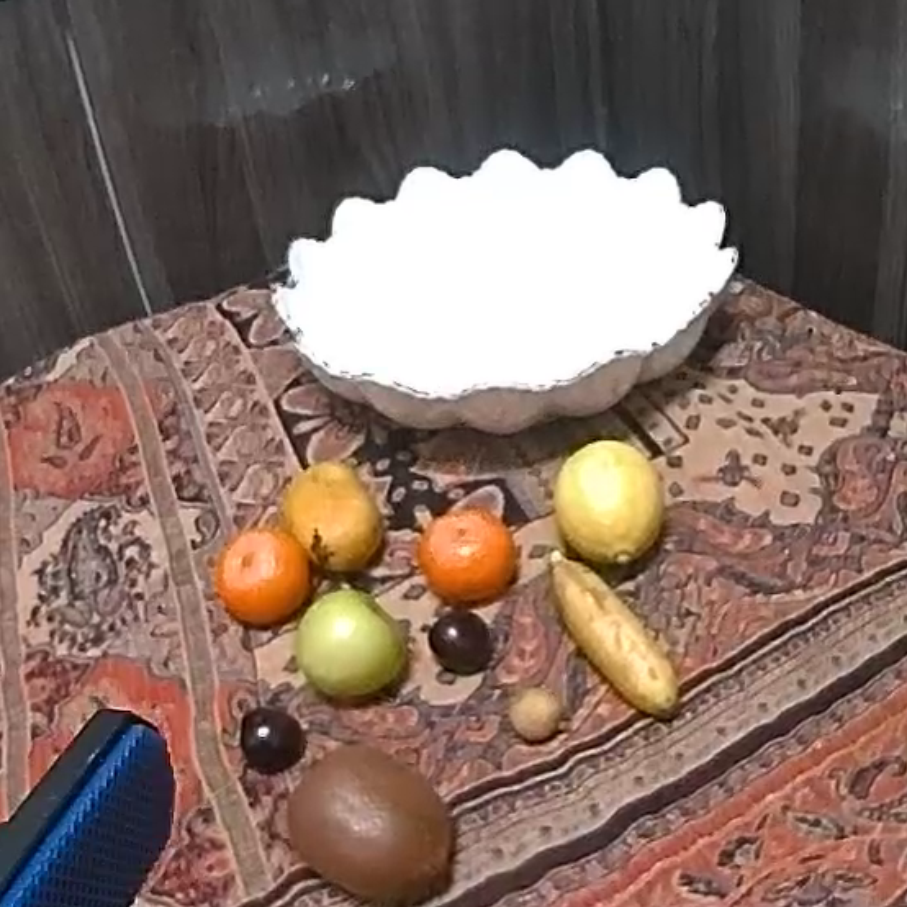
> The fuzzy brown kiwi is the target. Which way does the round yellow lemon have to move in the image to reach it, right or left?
Left.
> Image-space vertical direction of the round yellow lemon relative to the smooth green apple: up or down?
Up.
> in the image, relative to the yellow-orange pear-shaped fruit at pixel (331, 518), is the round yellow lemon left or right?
Right.
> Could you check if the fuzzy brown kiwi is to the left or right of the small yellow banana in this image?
Left.
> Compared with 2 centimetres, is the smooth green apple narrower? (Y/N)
N.
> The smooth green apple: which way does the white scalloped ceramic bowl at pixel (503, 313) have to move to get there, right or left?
Left.
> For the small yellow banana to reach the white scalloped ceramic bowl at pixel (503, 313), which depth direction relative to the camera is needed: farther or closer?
Farther.
